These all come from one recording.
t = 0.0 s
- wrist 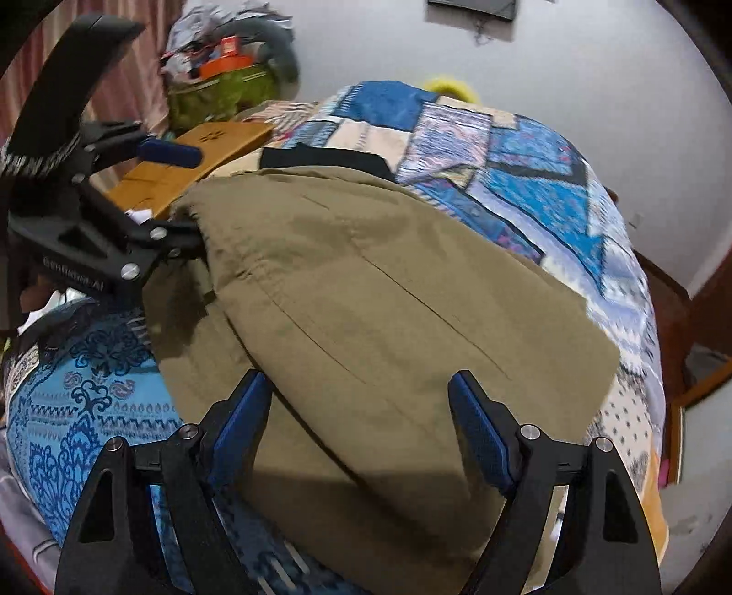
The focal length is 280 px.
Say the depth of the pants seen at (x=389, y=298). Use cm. Seen from the camera, the pants seen at (x=389, y=298) lie at a depth of 14.0 centimeters.
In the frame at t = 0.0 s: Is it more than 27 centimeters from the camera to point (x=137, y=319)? No
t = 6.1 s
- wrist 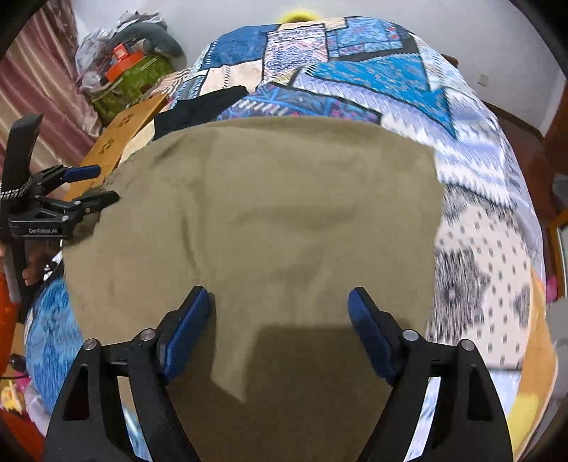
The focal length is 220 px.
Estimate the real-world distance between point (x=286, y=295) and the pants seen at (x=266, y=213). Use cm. The distance of point (x=286, y=295) from the pants seen at (x=266, y=213) is about 5.6 centimeters.
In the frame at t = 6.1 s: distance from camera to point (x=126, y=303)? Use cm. Relative to the camera, point (x=126, y=303) sits at a depth of 12.2 centimeters.
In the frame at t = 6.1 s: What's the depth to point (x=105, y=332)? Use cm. In camera coordinates, point (x=105, y=332) has a depth of 10.9 centimeters.
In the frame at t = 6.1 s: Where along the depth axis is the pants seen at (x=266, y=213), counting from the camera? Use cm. Along the camera's viewing axis, the pants seen at (x=266, y=213) are 14.7 centimeters out.
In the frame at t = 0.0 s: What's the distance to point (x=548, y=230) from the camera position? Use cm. Point (x=548, y=230) sits 30.5 centimeters from the camera.
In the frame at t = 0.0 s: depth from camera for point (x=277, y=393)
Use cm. Point (x=277, y=393) has a depth from the camera of 11.4 centimeters.
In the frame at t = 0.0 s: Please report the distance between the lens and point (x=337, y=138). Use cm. The z-distance from the camera to point (x=337, y=138) is 53.3 centimeters.
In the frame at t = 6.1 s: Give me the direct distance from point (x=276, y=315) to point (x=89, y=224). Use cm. The 3D distance between point (x=276, y=315) and point (x=89, y=224) comes to 20.4 centimeters.
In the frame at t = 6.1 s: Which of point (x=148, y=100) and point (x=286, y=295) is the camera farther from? Of the two, point (x=148, y=100) and point (x=286, y=295), the farther is point (x=148, y=100).
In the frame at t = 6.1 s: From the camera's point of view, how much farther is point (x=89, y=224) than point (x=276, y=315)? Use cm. The depth offset of point (x=89, y=224) relative to point (x=276, y=315) is 4.4 centimeters.
